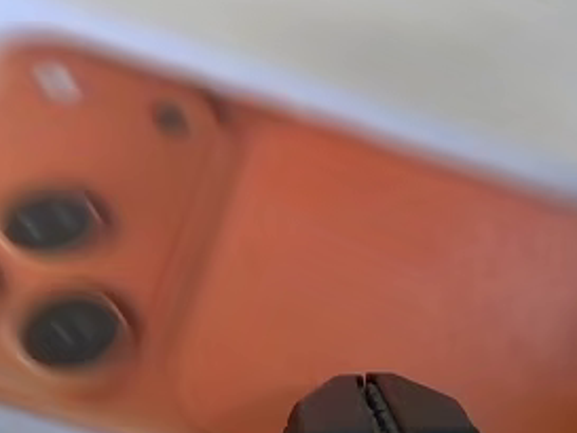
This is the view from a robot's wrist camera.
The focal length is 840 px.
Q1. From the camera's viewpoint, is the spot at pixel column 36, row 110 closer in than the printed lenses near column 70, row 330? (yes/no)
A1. no

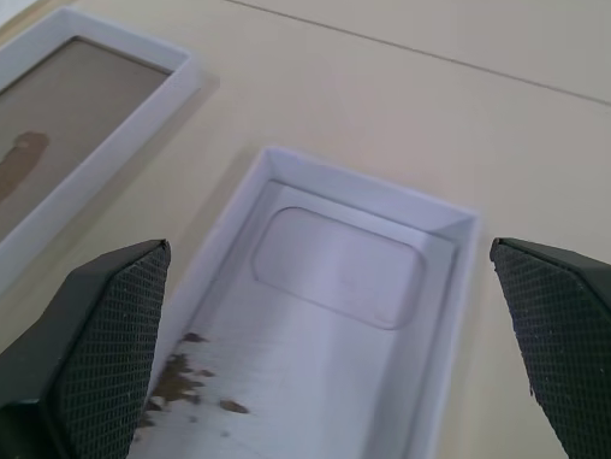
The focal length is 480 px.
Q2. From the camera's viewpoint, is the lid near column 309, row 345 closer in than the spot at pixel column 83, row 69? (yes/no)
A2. yes

